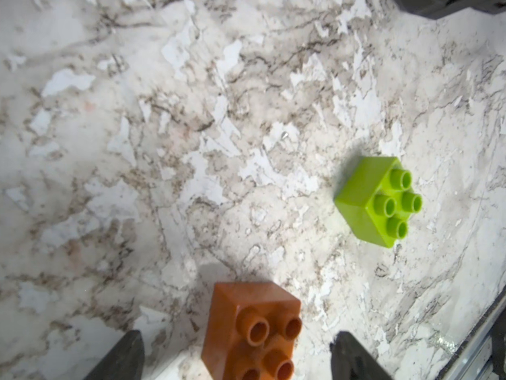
- finger-to-orange brick gap (centimeters): 1
